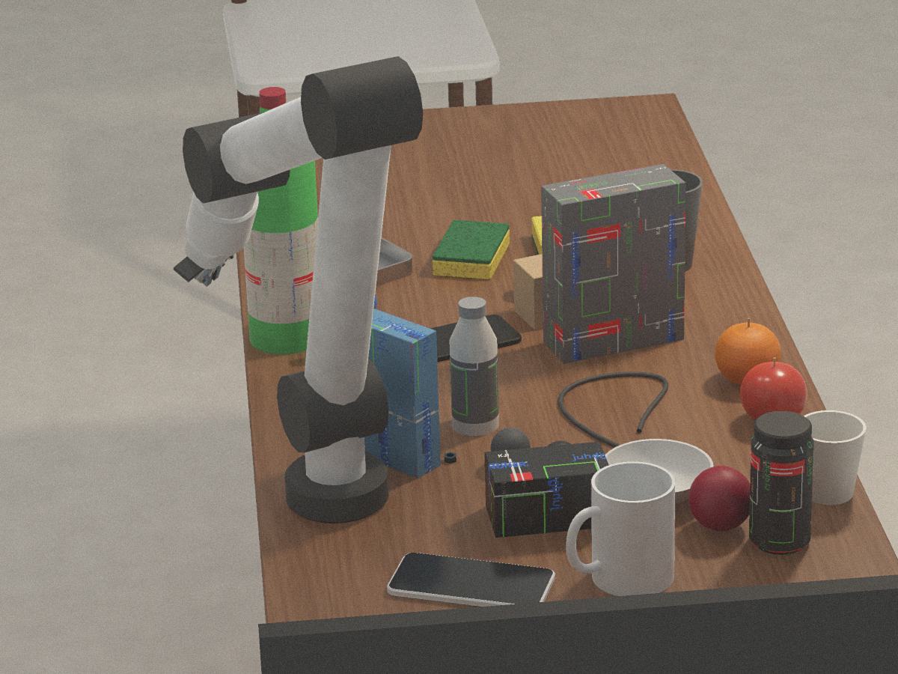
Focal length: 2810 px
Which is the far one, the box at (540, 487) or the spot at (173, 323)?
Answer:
The spot at (173, 323).
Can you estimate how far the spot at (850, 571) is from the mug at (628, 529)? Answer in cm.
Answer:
24 centimeters.
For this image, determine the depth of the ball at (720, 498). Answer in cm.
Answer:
285 centimeters.
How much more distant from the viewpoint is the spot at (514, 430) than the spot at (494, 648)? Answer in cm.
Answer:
87 centimeters.
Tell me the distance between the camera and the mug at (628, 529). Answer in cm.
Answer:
274 centimeters.
